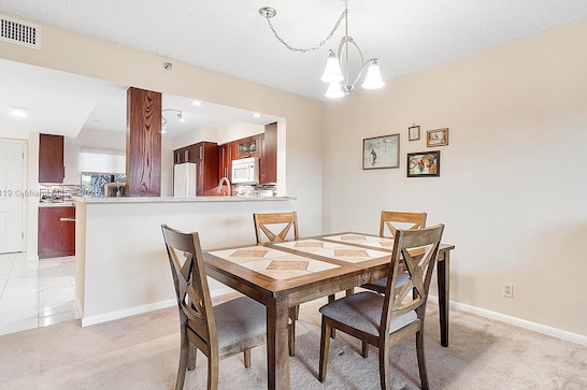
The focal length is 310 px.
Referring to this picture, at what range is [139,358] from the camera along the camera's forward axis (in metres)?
2.06

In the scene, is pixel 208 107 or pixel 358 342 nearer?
pixel 358 342

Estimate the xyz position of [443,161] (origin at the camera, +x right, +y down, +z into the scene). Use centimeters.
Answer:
(148, -33, 300)

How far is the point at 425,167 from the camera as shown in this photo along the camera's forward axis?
3130mm

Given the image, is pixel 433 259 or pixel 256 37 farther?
pixel 256 37

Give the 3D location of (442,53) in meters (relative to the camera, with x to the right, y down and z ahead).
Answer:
(1.36, -1.29, 2.76)

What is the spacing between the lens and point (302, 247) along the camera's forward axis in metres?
2.13

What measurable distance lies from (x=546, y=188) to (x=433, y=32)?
1.51 metres

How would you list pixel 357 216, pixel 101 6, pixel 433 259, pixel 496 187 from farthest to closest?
pixel 357 216 > pixel 496 187 > pixel 101 6 > pixel 433 259

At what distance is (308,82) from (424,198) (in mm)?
1818

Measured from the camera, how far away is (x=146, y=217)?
286 cm

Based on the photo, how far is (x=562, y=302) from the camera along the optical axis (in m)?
2.29

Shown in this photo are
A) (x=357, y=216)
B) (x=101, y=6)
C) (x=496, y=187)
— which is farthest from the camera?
(x=357, y=216)

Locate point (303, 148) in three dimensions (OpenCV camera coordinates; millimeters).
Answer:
(141, -608, 4080)

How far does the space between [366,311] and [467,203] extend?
1776 mm

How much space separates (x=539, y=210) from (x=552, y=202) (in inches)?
4.1

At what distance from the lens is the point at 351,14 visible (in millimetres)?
2200

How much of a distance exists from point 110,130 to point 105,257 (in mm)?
4214

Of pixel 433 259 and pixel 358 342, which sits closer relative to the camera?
pixel 433 259

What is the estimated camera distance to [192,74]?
3.12 m

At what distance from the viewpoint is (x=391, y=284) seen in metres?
1.45

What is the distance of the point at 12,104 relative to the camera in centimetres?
360

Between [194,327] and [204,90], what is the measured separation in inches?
95.3
